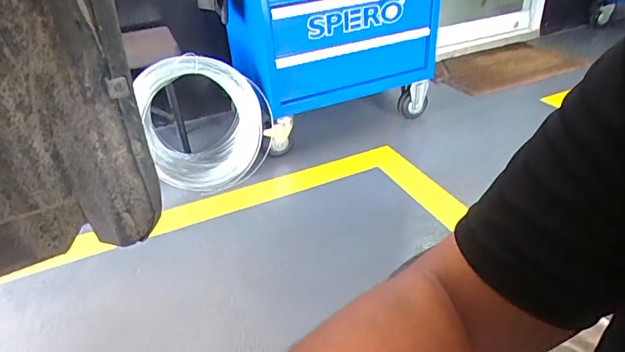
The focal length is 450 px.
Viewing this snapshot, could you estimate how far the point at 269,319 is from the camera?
112.2 centimetres

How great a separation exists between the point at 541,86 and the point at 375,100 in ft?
2.454

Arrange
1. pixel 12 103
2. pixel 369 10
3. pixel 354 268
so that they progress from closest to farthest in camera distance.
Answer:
pixel 12 103, pixel 354 268, pixel 369 10

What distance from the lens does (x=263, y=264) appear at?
49.27 inches

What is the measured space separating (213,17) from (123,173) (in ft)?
3.673

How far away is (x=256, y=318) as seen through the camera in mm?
1099

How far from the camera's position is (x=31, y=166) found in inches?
19.71

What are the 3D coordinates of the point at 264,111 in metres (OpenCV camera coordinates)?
(-0.163, -0.218, 1.531)

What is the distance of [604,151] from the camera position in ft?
0.872

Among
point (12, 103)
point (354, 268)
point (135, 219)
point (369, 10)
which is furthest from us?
point (369, 10)

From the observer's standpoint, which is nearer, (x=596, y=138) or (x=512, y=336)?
(x=596, y=138)

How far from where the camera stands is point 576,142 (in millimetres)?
276

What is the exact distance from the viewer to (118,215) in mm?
571

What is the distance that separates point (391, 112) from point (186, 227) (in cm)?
85.9

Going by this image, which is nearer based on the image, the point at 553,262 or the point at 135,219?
the point at 553,262

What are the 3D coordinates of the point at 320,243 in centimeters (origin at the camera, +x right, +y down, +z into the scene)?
(2.3, 19.1, 128.1)

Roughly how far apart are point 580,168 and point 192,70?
133.5 centimetres

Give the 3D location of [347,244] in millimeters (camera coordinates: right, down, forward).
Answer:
(97, 192, 1258)

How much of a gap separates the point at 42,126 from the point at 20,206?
0.105 meters

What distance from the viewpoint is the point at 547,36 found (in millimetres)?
2236

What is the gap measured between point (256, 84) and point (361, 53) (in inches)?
14.45

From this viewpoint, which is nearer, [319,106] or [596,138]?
[596,138]

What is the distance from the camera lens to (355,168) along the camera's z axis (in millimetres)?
1525
